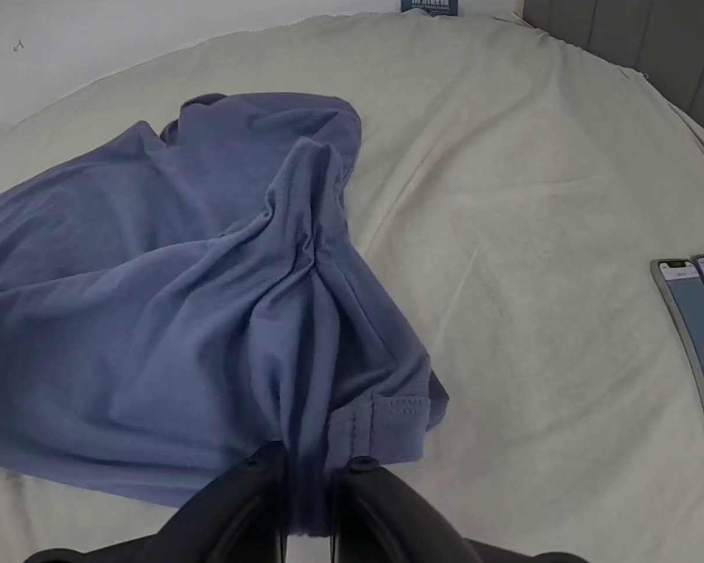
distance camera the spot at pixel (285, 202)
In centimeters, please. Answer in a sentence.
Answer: From the lens, the spot at pixel (285, 202) is about 19 cm away.
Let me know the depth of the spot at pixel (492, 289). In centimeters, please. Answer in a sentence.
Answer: The spot at pixel (492, 289) sits 18 cm from the camera.
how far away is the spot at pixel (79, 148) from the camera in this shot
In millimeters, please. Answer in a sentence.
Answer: Seen from the camera, the spot at pixel (79, 148) lies at a depth of 327 mm.
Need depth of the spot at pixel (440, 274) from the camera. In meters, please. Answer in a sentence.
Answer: The range from the camera to the spot at pixel (440, 274) is 0.19 m.
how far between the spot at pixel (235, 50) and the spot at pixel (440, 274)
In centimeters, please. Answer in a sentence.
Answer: The segment joining the spot at pixel (235, 50) and the spot at pixel (440, 274) has a length of 60 cm.
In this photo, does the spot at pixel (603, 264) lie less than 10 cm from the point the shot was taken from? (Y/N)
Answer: N.
